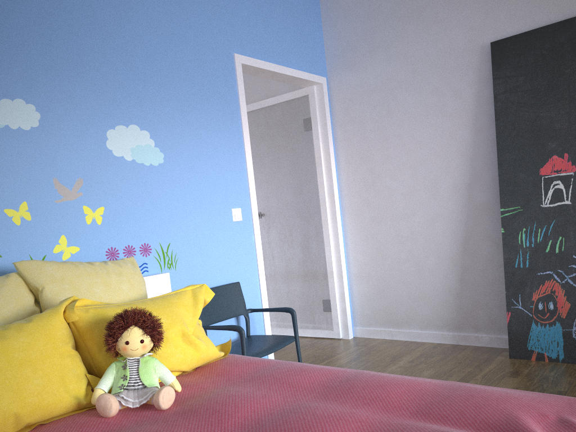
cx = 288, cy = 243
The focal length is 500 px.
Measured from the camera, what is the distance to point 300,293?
169 inches

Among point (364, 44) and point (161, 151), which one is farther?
point (364, 44)

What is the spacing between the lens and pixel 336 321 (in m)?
4.10

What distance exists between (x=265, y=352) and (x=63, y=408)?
4.22 ft

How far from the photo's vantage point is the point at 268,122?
4.31 metres

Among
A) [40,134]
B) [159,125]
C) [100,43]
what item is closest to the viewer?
[40,134]

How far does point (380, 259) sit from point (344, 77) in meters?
1.47

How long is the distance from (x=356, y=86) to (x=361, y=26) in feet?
1.45

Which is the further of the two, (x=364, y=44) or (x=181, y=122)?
(x=364, y=44)

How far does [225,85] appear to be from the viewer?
315 centimetres

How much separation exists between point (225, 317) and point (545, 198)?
6.72ft

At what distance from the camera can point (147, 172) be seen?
267 centimetres

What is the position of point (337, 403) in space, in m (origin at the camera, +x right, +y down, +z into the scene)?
(0.15, 0.47, 1.47)

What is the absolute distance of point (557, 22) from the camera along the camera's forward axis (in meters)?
2.96

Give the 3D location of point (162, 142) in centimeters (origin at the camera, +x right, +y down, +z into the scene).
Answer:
(-70, -56, 276)

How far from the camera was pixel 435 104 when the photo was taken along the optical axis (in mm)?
3509

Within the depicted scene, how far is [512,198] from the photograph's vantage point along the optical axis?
3124 mm

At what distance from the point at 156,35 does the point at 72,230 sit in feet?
3.98

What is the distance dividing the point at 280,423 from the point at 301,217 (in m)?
2.96

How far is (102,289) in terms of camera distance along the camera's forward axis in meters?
2.04

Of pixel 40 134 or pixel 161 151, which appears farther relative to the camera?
pixel 161 151

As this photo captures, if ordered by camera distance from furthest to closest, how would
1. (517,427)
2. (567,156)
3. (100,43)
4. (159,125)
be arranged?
(567,156) → (159,125) → (100,43) → (517,427)

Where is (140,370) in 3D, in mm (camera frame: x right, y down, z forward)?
(-484, 420, 1640)
